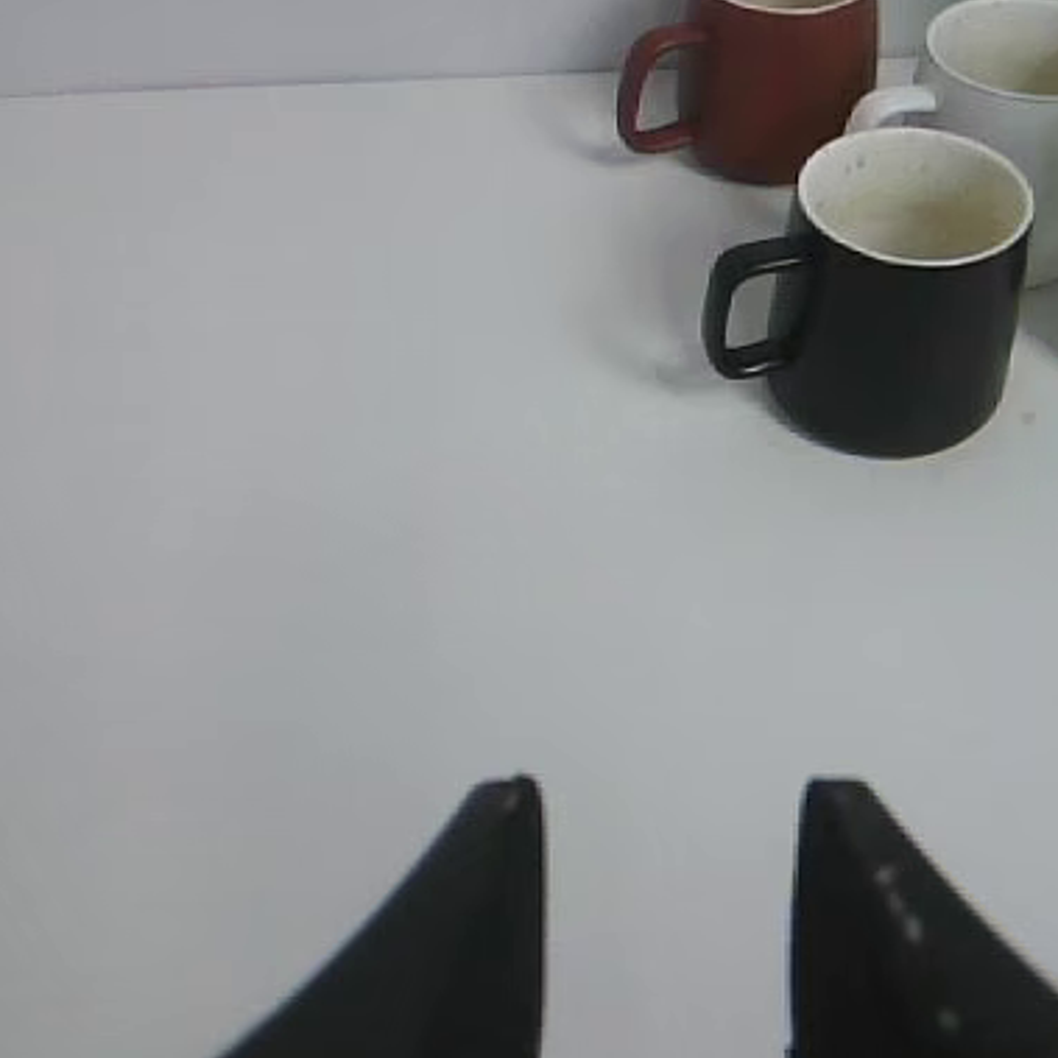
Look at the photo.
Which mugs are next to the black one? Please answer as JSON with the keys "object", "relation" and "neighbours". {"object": "black mug", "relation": "next to", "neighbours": ["red mug", "white mug"]}
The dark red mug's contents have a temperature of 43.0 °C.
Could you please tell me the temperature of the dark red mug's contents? The dark red mug's contents are at 43.0 °C.
The white table at (x=163, y=506) is how far from the camera? Use a full sentence. The range from the camera to the white table at (x=163, y=506) is 0.481 metres.
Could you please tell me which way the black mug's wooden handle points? The black mug's handle points to the left, but it is black like the mug's outside and does not look wooden.
Does the black cup at (x=891, y=294) surpass 0.07 metres in width? Reply YES or NO. YES
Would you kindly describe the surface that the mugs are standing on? The mugs are standing on a smooth, plain, whitish surface.
